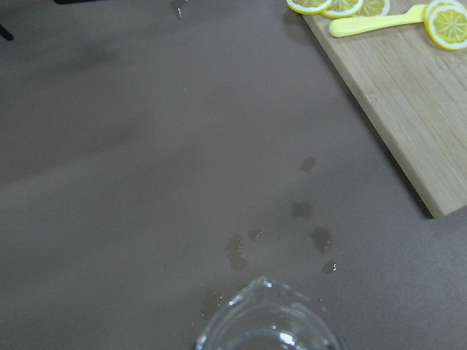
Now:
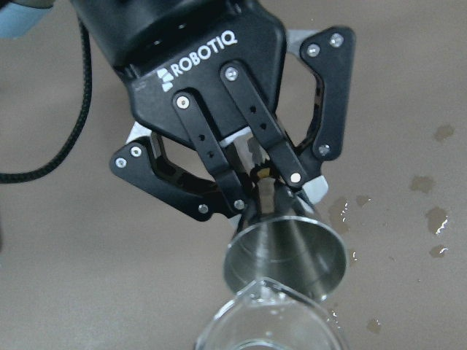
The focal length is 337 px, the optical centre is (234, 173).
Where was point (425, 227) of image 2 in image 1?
[313, 247]
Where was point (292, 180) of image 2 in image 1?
moved
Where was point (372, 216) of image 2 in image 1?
[266, 246]
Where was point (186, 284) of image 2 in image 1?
out of view
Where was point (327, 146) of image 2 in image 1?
moved
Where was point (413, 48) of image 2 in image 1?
[270, 102]
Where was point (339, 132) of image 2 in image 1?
moved
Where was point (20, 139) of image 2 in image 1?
out of view
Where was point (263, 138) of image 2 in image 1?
moved
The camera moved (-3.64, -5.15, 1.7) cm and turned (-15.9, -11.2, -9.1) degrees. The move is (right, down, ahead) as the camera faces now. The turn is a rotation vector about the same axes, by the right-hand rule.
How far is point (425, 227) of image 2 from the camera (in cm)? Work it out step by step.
In image 1: (313, 247)
Lens distortion: small
Without the rotation = (313, 247) rotated by (15.9, 11.2, 9.1) degrees = (378, 171)
Shift in y = 171 - 227 = -56 px
Pixels from centre = 171 - 173 = -2 px
Depth = (focal length · move down - pixels from centre · move ahead) / shift = (337 · (-5.15) - (-2) · 1.7) / (-56) = (-1735.55 - (-3.4)) / (-56) = -1732.15 / (-56) = 30.9 cm
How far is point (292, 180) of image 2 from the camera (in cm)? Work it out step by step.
In image 1: it moved, so can't triangulate
Estimated depth ≈ 15.9 cm
